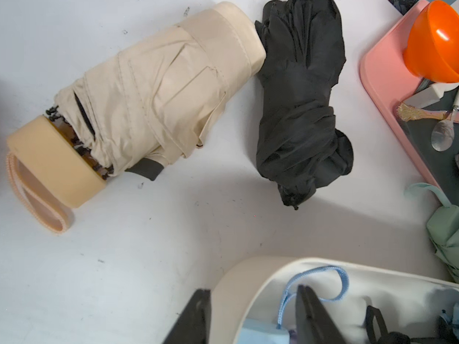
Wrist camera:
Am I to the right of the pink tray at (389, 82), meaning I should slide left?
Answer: No.
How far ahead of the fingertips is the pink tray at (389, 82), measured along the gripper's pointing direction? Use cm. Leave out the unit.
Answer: 29.3
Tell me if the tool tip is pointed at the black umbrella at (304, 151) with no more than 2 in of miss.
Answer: Yes.
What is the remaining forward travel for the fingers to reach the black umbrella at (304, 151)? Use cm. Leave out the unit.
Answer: 10.9
